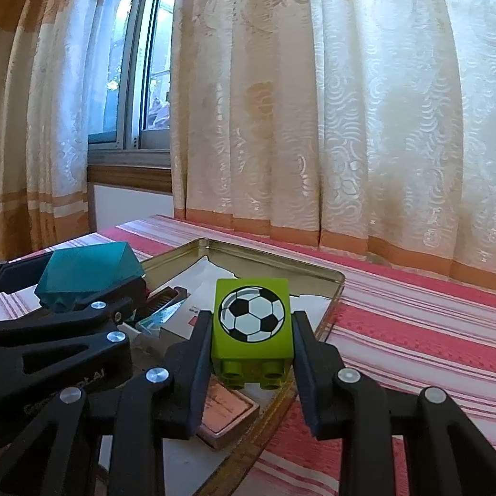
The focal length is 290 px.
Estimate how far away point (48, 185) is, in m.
0.760
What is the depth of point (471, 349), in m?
0.247
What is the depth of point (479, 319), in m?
0.298
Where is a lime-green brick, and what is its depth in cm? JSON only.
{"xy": [252, 321], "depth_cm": 11.3}
